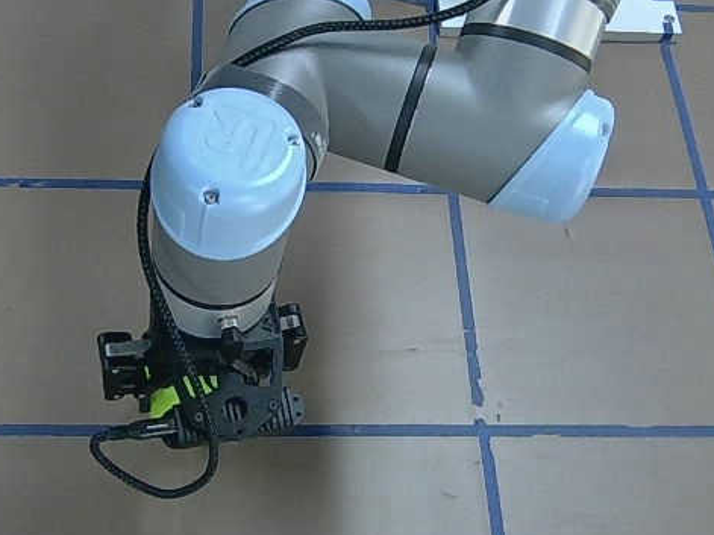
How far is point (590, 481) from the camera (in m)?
0.85
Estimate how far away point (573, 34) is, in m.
0.57
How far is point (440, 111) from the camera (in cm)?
56.9
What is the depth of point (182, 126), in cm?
51.4
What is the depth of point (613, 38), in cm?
108.5
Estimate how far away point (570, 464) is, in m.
0.86
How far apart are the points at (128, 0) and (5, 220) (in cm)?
28.6
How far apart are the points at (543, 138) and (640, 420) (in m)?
0.40
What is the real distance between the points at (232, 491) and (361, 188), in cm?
31.4
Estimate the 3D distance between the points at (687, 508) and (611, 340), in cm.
15.3
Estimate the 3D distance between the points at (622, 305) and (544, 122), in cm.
42.1
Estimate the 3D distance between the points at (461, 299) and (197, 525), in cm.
30.3
